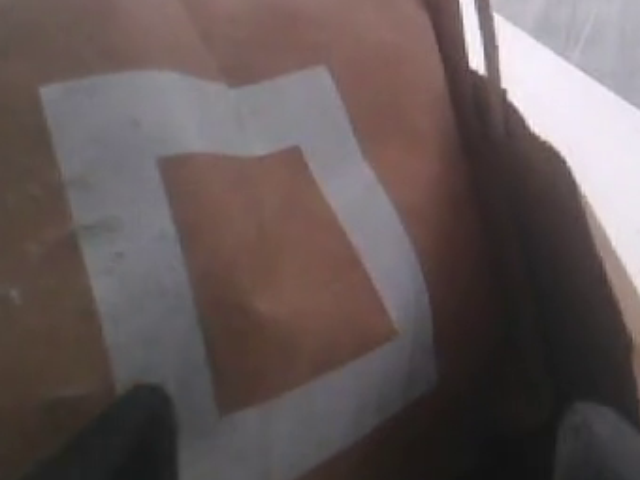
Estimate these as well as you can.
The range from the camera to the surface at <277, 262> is 147mm.
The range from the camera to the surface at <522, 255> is 186mm.
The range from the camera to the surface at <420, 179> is 175mm.
